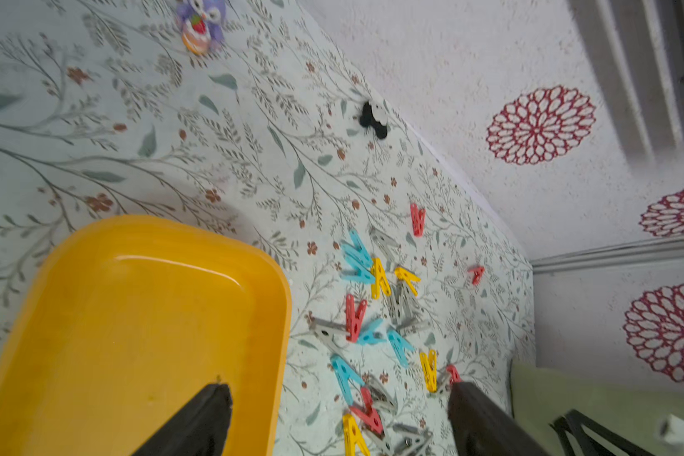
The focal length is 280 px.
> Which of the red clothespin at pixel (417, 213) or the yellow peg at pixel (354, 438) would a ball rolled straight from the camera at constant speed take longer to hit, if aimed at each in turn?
the red clothespin
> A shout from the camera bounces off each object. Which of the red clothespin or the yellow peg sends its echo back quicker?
the yellow peg
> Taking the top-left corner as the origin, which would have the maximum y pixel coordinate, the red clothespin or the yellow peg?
the yellow peg
